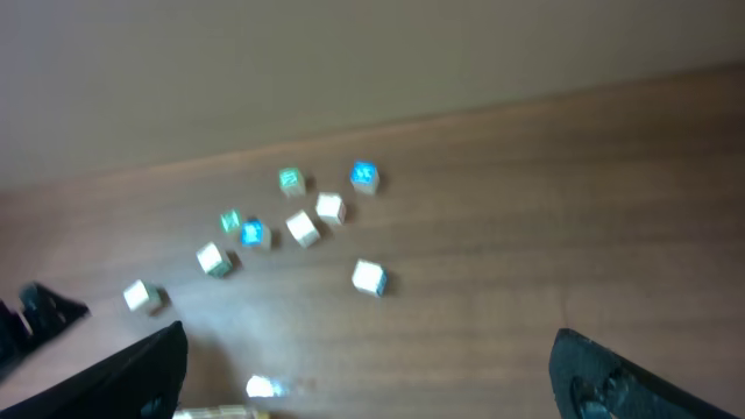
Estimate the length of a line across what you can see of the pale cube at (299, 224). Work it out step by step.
True span ~ 4.6 cm
Opposite edges: (293, 215), (311, 242)
Span in the image = sqrt((311 - 293)**2 + (242 - 215)**2) = 32 px
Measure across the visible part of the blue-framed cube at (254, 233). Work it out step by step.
True span ~ 4.2 cm
Opposite edges: (240, 232), (271, 235)
Span in the image = sqrt((271 - 240)**2 + (235 - 232)**2) = 31 px
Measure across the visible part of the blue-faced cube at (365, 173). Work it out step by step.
True span ~ 4.6 cm
Opposite edges: (362, 193), (367, 162)
Span in the image = sqrt((367 - 362)**2 + (193 - 162)**2) = 31 px
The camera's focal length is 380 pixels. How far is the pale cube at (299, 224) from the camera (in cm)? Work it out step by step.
Depth = focal length * true span / span in the image = 380 * 4.6 / 32 = 54.6 cm
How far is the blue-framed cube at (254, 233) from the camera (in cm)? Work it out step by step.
Depth = focal length * true span / span in the image = 380 * 4.2 / 31 = 51.5 cm
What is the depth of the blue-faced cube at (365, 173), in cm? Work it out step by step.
Depth = focal length * true span / span in the image = 380 * 4.6 / 31 = 56.4 cm
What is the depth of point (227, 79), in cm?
52.9
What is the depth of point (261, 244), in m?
0.54
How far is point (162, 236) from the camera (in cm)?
60.7
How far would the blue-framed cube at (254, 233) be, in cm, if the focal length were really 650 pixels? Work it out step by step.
Depth = focal length * true span / span in the image = 650 * 4.2 / 31 = 88.1 cm
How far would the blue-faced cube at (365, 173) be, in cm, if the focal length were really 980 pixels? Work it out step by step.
Depth = focal length * true span / span in the image = 980 * 4.6 / 31 = 145.4 cm
